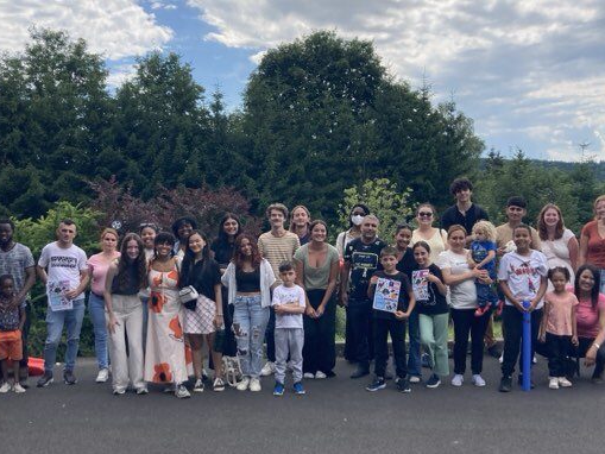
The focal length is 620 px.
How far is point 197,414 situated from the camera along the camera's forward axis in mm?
5802

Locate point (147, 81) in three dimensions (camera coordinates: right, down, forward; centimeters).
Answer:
(-681, -642, 2745)

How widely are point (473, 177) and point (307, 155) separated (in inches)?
361

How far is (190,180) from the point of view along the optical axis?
24.6 metres

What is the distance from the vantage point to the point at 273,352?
292 inches

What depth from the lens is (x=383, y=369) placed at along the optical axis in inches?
260

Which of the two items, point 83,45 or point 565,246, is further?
point 83,45

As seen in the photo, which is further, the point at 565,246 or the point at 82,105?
the point at 82,105

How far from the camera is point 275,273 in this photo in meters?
7.05

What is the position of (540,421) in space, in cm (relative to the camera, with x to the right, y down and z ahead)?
(209, 170, 547)

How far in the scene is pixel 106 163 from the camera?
24.9m

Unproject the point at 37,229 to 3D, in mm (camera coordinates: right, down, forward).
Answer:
(-4000, 45, 9395)

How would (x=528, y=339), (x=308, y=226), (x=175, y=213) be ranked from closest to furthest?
(x=528, y=339) < (x=308, y=226) < (x=175, y=213)

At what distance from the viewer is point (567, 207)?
22.3m

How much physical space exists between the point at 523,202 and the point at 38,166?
22.2 metres

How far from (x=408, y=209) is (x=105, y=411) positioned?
13156 millimetres

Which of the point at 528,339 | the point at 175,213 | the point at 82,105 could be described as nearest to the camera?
the point at 528,339

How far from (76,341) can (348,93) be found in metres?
25.0

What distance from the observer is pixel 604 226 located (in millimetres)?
7186

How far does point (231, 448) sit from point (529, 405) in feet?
9.49

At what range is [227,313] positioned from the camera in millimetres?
7044

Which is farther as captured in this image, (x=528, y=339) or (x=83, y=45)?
(x=83, y=45)

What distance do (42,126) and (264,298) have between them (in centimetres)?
2186
